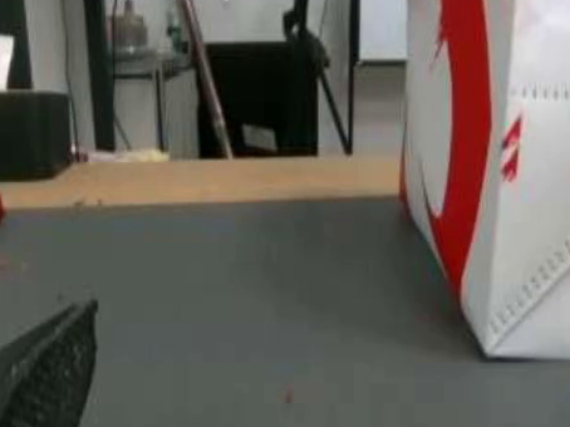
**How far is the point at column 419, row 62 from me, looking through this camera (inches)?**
15.3 inches, roughly.

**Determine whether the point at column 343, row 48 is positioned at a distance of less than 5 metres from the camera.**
yes

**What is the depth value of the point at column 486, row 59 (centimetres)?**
That's 29.1 centimetres.

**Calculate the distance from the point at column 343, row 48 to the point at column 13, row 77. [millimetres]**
I get 1877 millimetres.

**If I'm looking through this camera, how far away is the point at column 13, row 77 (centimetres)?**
Roughly 96.2 centimetres.

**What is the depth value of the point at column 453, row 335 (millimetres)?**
That's 312 millimetres.

